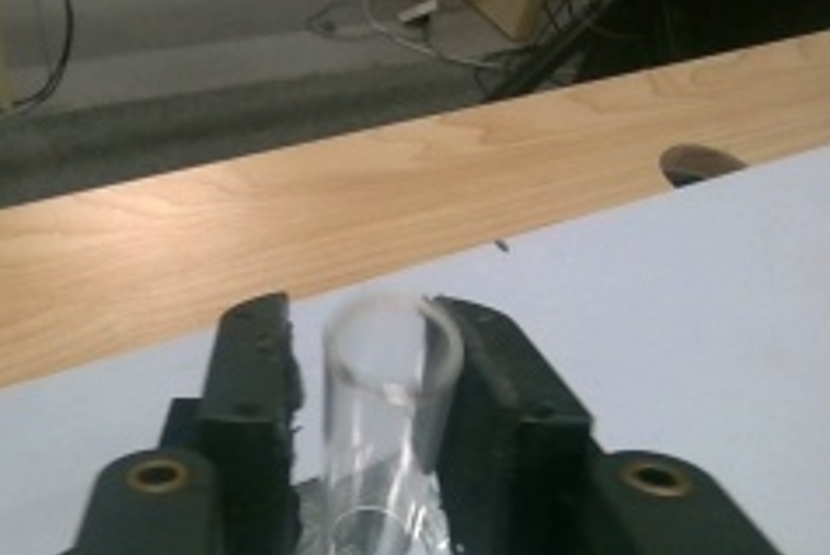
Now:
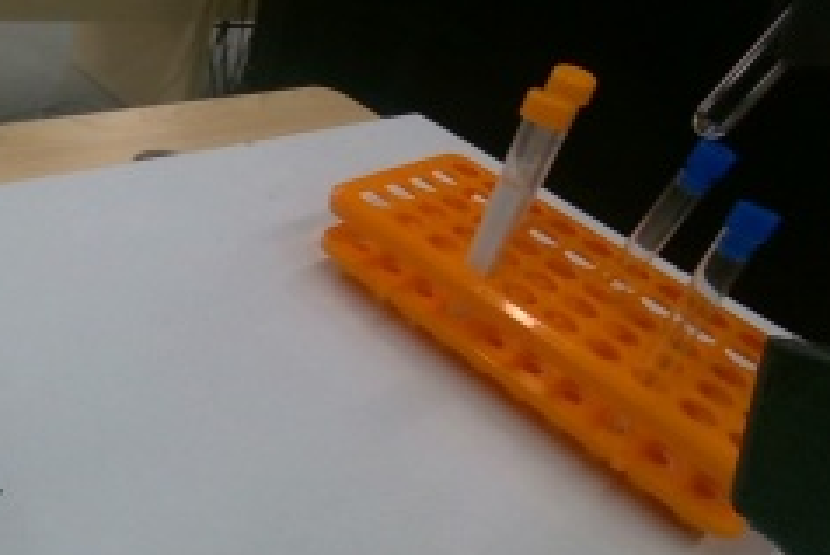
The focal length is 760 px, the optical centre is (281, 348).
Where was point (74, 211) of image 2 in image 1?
[645, 278]
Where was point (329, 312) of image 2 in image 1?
out of view
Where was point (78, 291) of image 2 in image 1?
[694, 438]
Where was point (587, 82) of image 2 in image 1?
out of view
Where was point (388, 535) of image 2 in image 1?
out of view
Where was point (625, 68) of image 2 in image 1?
out of view
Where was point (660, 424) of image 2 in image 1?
out of view
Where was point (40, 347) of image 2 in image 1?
hidden
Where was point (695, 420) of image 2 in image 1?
out of view
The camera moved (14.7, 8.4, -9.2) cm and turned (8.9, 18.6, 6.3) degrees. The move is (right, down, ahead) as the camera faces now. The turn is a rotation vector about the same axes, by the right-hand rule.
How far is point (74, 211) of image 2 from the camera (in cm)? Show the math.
Match in image 1: (645, 278)
Lens distortion: small
With the camera's turn undone = (645, 278) rotated by (-8.9, -18.6, -6.3) degrees = (371, 375)
Parallax in x = 371 - 74 = 297 px
Pixels from centre = 371 - 281 = 90 px
Depth = (focal length × move right - pixels from centre × move ahead) / parallax = (760 × 14.7 - 90 × (-9.2)) / 297 = (11172 - (-828)) / 297 = 12000 / 297 = 40.4 cm
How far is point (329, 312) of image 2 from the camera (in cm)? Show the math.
Match in image 1: out of view, so can't triangulate
Estimated depth ≈ 38.8 cm
